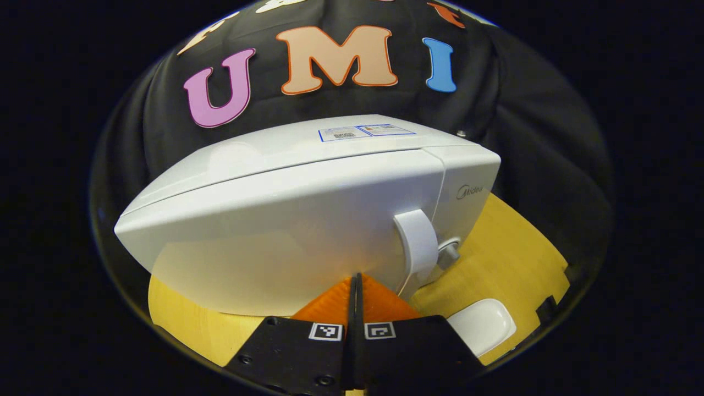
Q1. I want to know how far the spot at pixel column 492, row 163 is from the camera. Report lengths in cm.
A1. 11.0cm

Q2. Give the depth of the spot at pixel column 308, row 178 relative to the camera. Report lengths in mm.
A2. 84mm

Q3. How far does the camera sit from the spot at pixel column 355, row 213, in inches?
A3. 3.8in

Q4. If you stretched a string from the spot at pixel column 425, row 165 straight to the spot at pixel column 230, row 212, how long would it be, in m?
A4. 0.113m

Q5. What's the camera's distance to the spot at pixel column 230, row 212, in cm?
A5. 7.6cm

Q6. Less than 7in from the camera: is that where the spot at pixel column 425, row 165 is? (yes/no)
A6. Yes

